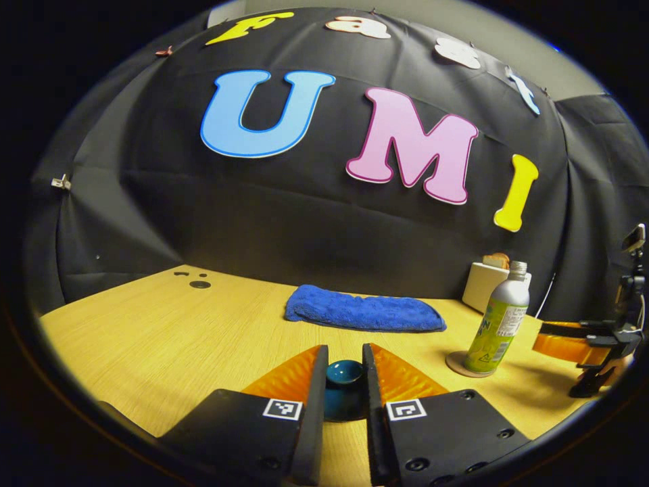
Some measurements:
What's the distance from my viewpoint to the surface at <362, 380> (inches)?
3.8 inches
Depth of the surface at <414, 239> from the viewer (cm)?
52.1 centimetres
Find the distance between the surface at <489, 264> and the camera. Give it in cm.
50.1 centimetres
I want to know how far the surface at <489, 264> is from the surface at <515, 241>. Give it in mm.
156 millimetres
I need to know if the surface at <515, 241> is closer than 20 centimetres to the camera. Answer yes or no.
no
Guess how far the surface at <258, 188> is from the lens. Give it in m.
0.485 metres
